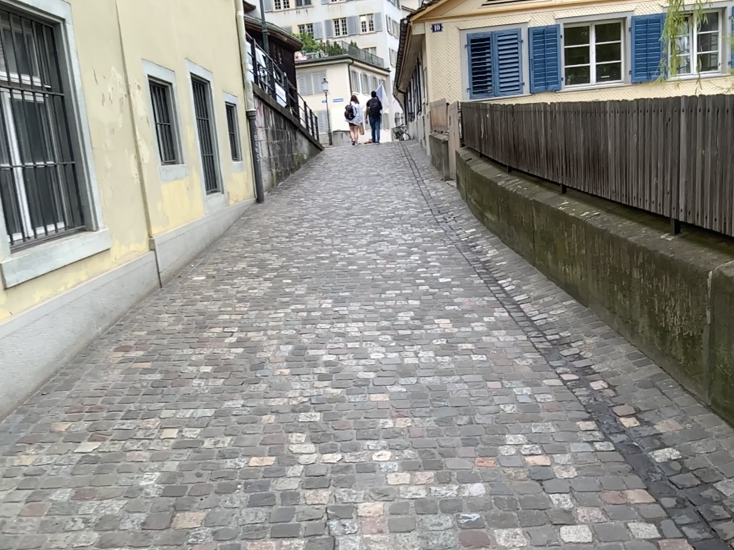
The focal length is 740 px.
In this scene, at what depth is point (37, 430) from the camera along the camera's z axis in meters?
3.39

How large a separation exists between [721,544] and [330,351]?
2.45 metres

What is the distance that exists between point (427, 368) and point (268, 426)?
3.38ft

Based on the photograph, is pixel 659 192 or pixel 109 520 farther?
pixel 659 192

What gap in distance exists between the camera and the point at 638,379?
361 centimetres

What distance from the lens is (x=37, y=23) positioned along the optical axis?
477 cm

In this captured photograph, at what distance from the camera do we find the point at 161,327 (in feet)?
16.3

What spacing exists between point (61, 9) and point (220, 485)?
3641mm

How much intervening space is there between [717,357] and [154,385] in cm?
273

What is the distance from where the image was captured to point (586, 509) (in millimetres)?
2560

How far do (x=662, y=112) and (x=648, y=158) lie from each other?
10.8 inches

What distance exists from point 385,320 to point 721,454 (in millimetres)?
2458

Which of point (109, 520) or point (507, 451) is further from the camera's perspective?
point (507, 451)

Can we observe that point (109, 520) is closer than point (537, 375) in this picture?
Yes

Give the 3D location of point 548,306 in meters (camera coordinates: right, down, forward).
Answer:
(1.23, 0.21, 5.01)

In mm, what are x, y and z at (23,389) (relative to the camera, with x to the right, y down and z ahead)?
(-1750, 582, 3707)

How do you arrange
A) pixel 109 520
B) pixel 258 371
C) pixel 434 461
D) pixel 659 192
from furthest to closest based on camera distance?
pixel 258 371, pixel 659 192, pixel 434 461, pixel 109 520

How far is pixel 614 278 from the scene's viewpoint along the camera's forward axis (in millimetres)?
4210

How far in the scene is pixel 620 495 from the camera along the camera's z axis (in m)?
2.63

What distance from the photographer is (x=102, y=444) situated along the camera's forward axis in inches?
127

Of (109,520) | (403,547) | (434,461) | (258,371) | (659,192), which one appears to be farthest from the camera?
(258,371)

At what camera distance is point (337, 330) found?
4736 millimetres

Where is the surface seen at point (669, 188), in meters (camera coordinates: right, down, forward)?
(1.48, -0.42, 3.64)
